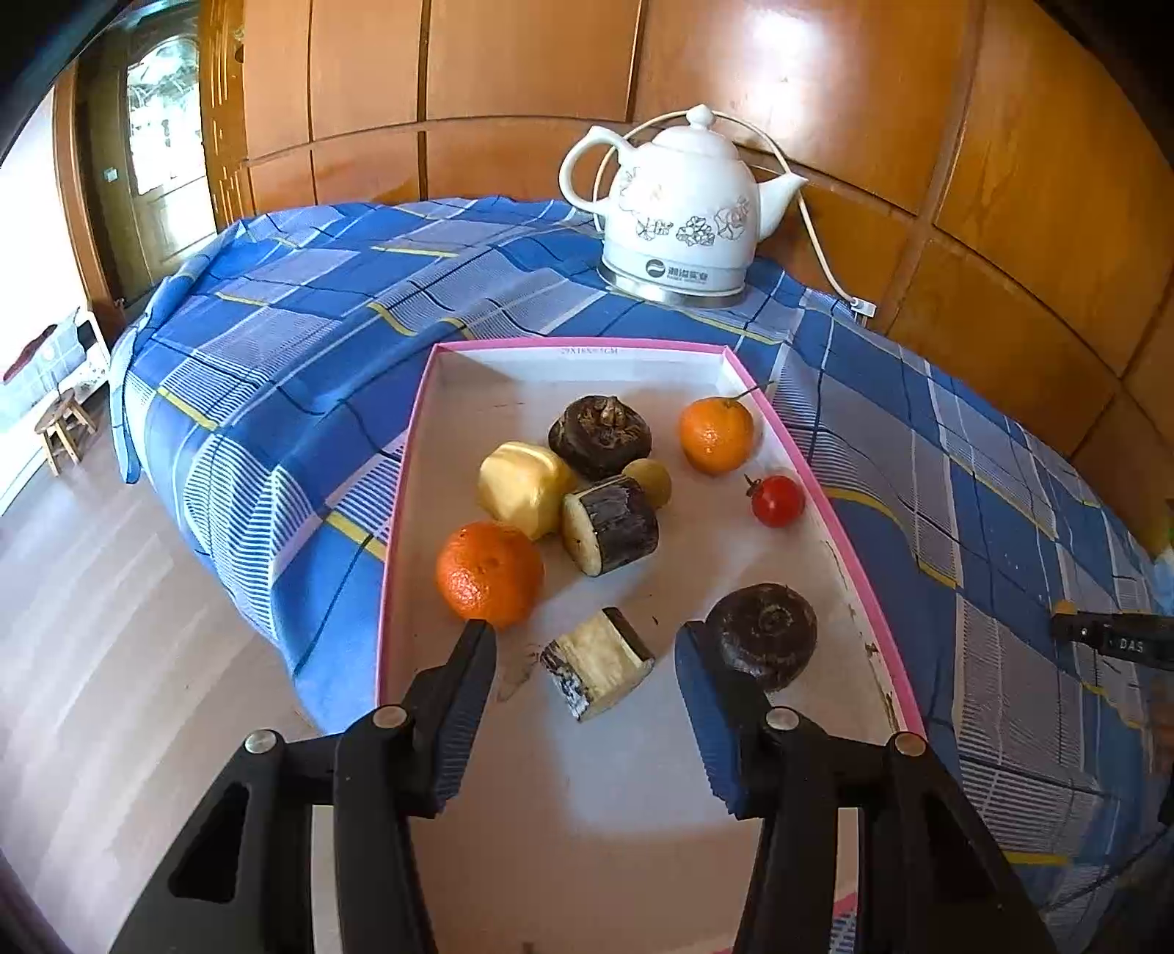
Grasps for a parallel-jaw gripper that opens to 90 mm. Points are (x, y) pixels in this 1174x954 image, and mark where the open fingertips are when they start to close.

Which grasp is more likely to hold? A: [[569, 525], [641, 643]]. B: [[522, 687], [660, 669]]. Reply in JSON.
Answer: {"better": "B", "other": "slips"}

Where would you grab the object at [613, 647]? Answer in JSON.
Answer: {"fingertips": [[530, 712], [650, 641]]}

